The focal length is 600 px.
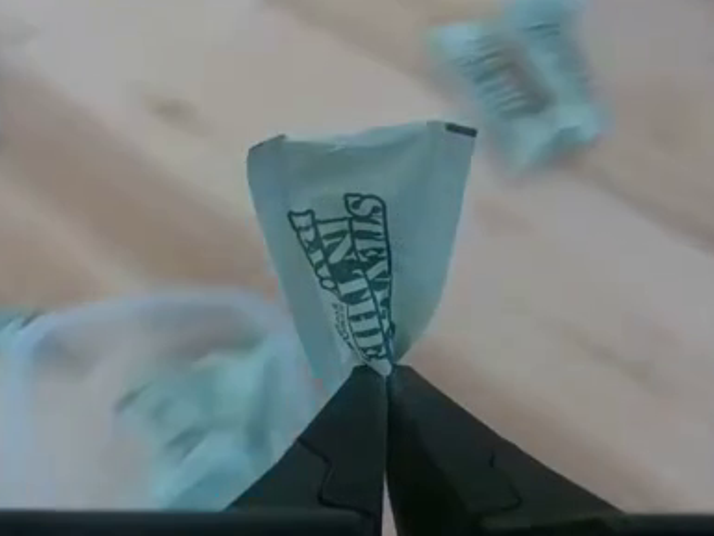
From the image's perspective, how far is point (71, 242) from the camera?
0.219m

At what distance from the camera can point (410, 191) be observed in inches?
4.24

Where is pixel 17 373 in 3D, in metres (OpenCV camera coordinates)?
(-0.125, 0.039, 0.215)

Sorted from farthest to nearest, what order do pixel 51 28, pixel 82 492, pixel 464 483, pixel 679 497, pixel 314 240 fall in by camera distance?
pixel 51 28 > pixel 82 492 > pixel 679 497 > pixel 314 240 > pixel 464 483

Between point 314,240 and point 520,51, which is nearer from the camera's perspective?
point 314,240

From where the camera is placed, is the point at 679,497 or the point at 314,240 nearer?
the point at 314,240

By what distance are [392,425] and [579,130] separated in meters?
0.146

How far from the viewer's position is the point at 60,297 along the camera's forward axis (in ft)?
0.711

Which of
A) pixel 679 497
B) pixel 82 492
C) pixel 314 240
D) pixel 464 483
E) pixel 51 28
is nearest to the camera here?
pixel 464 483

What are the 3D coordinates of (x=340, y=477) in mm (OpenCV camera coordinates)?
(-2, 23, 65)

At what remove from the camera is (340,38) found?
0.709ft

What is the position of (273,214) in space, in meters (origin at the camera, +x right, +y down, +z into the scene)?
(-0.015, -0.009, 0.107)

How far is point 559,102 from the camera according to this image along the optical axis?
19.7cm

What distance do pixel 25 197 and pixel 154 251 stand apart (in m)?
0.058

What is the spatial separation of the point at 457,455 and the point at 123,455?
0.170 meters

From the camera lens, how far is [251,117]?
216 millimetres

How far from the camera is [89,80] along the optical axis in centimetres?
22.6

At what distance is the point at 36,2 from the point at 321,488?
24.6 cm

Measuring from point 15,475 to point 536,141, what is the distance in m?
0.217

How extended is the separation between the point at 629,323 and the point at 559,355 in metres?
0.024

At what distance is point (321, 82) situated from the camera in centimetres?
21.5

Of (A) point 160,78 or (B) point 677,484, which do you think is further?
(A) point 160,78

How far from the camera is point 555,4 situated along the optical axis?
0.208m
